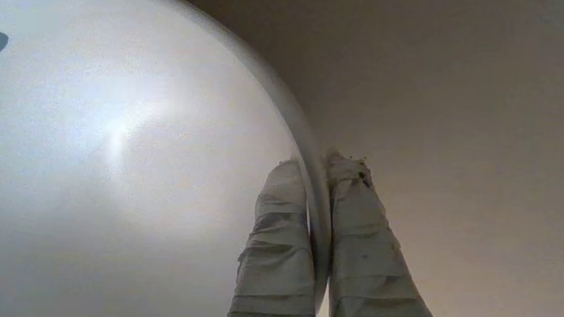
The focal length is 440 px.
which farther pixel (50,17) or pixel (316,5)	pixel (316,5)
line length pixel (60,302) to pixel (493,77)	6 inches
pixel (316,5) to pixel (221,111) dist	2 inches
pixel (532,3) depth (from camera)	6 inches
